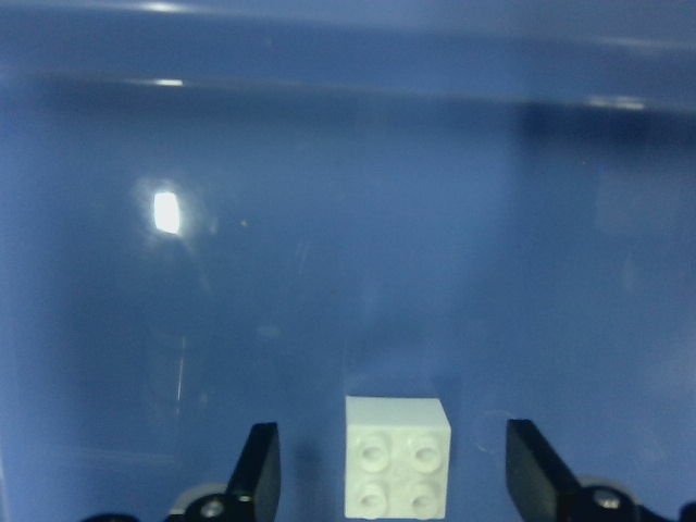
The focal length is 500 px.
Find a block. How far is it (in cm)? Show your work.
Location: (397, 437)
Opposite edges: (346, 457), (448, 458)
Size in the image = √((448 - 346)² + (458 - 457)²) = 102 px
Actual size ≈ 3.2 cm
Depth = focal length · actual size / size in the image = 500 · 3.2 / 102 = 15.7 cm
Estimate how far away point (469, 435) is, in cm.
17.6
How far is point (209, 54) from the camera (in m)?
0.141
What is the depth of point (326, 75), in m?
0.147
